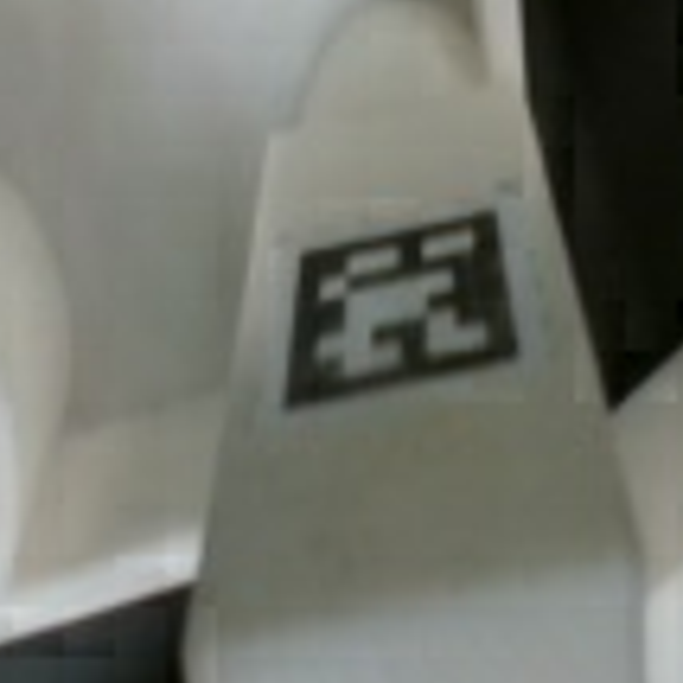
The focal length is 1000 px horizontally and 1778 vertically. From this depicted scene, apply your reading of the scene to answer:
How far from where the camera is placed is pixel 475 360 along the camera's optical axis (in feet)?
0.281

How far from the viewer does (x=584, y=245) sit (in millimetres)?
155

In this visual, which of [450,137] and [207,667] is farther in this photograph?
[450,137]

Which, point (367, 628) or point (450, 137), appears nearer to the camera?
point (367, 628)

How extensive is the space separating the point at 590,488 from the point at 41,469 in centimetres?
9.7

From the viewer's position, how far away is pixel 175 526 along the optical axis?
14.3 centimetres

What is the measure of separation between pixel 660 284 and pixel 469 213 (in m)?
0.065

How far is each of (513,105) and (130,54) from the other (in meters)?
0.060

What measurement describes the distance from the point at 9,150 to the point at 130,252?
0.019 metres

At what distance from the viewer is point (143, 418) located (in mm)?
161

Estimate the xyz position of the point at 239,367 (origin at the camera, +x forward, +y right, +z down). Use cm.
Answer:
(9.3, -0.9, 0.1)

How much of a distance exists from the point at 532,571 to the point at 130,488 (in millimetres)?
94

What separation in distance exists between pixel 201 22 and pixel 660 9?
0.067 metres

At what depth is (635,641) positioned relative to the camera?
0.222 ft

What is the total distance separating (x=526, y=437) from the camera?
7.7 cm

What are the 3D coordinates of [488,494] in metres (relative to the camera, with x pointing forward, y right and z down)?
(0.074, 0.011, 0.006)

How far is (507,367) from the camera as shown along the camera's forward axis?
8.3cm

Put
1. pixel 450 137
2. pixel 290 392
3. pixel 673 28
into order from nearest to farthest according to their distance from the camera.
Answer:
pixel 290 392, pixel 450 137, pixel 673 28

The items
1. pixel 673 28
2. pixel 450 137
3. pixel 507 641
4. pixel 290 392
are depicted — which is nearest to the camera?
pixel 507 641

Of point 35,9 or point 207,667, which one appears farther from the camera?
point 35,9

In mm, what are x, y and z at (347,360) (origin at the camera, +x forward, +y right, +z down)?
(90, 1, 1)

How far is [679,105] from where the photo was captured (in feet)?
0.489

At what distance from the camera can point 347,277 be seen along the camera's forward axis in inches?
3.92
